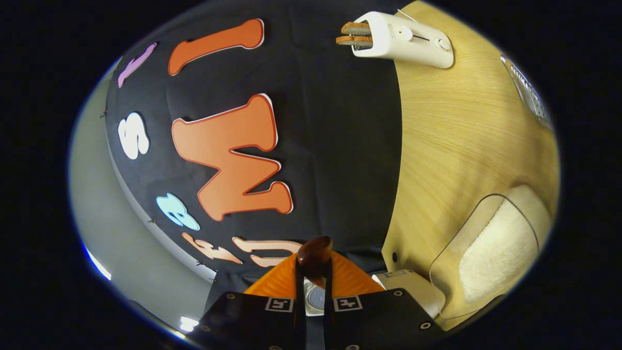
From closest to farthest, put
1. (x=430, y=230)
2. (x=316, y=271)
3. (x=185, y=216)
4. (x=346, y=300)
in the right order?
(x=346, y=300)
(x=316, y=271)
(x=430, y=230)
(x=185, y=216)

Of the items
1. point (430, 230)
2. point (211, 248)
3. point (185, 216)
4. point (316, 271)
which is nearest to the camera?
point (316, 271)

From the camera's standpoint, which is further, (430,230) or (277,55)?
(430,230)

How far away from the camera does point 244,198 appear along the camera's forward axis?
44.9 cm

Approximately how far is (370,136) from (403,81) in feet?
0.76

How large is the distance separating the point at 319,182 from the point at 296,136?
0.16m

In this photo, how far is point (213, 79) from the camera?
0.943 ft

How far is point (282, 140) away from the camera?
0.39 meters

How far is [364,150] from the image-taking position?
433 mm

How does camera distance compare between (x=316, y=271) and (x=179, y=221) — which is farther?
(x=179, y=221)

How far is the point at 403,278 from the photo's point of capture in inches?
12.27

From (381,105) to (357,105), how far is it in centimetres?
7.1

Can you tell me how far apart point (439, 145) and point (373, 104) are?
0.20m

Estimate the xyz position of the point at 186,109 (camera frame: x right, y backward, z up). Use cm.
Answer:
(-32.5, -31.0, 19.7)

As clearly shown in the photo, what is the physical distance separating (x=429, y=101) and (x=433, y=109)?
2.5 centimetres

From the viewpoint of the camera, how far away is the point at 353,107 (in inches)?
14.75

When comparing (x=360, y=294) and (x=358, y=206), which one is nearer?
(x=360, y=294)

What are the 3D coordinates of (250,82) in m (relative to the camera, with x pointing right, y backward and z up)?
(-0.140, -0.310, 0.244)

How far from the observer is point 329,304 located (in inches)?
2.39

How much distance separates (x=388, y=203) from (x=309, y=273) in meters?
0.52

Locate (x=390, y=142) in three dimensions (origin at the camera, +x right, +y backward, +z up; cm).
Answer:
(23.1, -43.7, 10.7)

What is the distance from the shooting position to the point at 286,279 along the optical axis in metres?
0.09

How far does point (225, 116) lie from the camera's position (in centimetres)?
33.5
